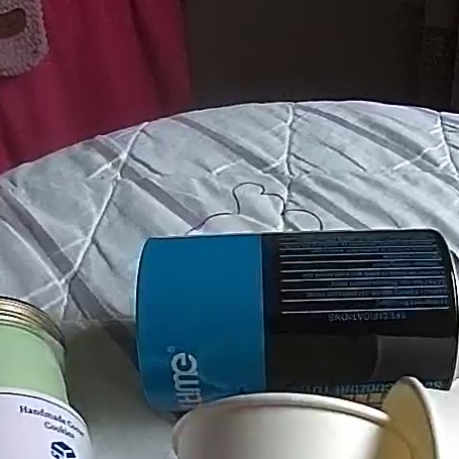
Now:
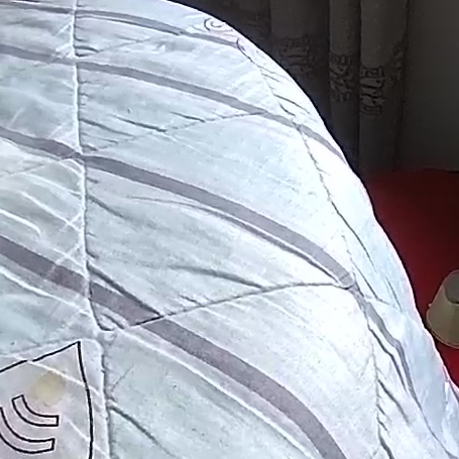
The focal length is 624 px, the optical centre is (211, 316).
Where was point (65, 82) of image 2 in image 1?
out of view
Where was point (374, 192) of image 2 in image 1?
out of view
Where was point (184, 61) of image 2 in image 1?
out of view
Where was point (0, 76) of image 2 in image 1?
out of view
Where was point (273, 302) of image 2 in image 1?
out of view
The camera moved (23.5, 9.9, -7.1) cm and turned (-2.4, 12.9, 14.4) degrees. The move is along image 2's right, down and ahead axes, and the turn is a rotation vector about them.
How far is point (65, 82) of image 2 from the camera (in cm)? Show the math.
Match in image 1: out of view, so can't triangulate
Depth: about 32.6 cm
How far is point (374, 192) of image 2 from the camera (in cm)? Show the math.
Match in image 1: out of view, so can't triangulate
Depth: about 66.6 cm
